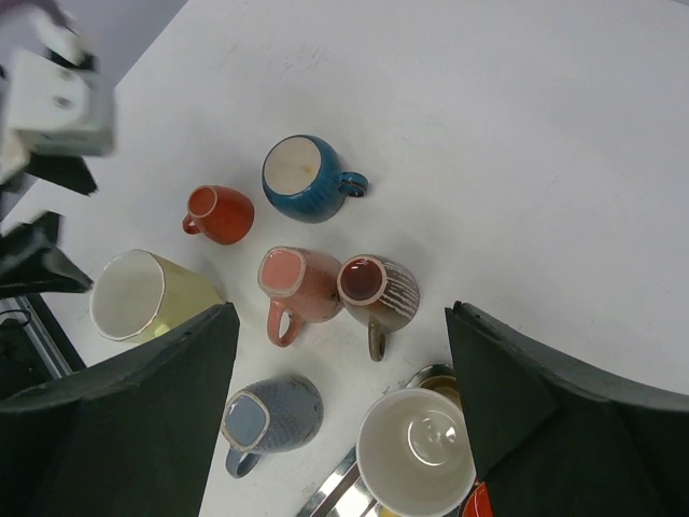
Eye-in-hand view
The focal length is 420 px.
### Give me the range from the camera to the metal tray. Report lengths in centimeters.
Measured from the camera, the metal tray is 37.4 centimeters away.

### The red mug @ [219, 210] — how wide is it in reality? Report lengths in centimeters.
The red mug @ [219, 210] measures 7.1 centimeters across.

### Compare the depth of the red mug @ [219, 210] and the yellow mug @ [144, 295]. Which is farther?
From the camera's viewpoint, the farther of the red mug @ [219, 210] and the yellow mug @ [144, 295] is the red mug.

